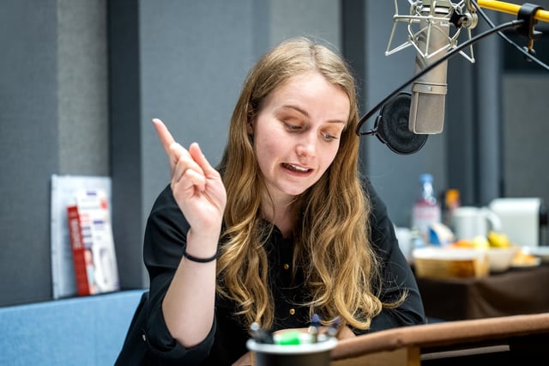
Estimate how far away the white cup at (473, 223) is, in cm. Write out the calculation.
Opposite edges: (452, 222), (501, 222)
True size ≈ 24.4 cm
Size in the image = 501 − 452 = 49 px
Focal length ≈ 700 px
Distance = focal length × true size / size in the image = 700 × 24.4 / 49 = 348.6 cm
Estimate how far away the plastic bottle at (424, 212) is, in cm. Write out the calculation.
Opposite edges: (426, 173), (426, 242)
True size ≈ 34.1 cm
Size in the image = 242 − 173 = 69 px
Distance = focal length × true size / size in the image = 700 × 34.1 / 69 = 345.9 cm
